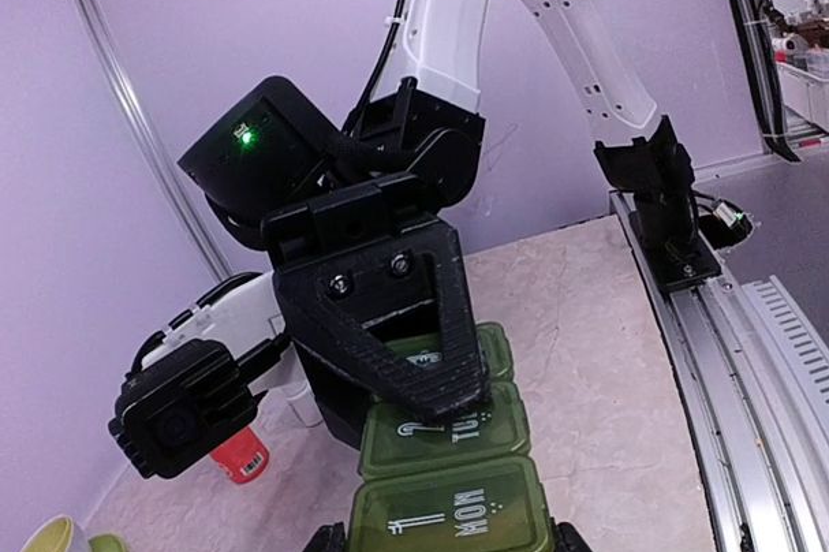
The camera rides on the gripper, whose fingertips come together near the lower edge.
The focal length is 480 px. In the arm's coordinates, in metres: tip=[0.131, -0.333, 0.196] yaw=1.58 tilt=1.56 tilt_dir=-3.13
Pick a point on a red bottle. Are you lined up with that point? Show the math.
Red bottle: pixel (243, 457)
Going straight down, the gripper lands at: (444, 547)
Offset right in the image ≈ -0.278 m
Offset up in the image ≈ 0.272 m
Image right, in the arm's axes = (cos(yaw), sin(yaw)) = (cos(1.58), sin(1.58)) = (-0.009, 1.000)
Image up, in the arm's axes = (-sin(yaw), cos(yaw)) = (-1.000, -0.009)
Move = offset right × image right + offset up × image up = -0.278 × (-0.009, 1.000) + 0.272 × (-1.000, -0.009) = (-0.269, -0.280) m
Target = tip + move = (0.131, -0.333) + (-0.269, -0.280) = (-0.138, -0.613) m
Length of the move = √((-0.269)² + (-0.280)²) = 0.388 m
Lined up (within 0.02 m)? 0.388 ≥ 0.02, so no
